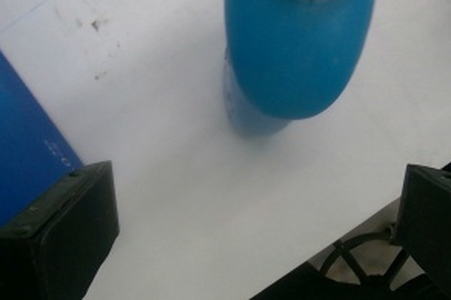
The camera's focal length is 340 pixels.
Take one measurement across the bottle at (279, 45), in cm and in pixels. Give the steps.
Real span ≈ 4.7 cm
Edge pixels: (227, 45), (362, 45)
Span in pixels = 362 - 227 = 135 px
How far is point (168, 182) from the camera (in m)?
0.275
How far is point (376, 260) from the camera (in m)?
0.884
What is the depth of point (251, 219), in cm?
27.6
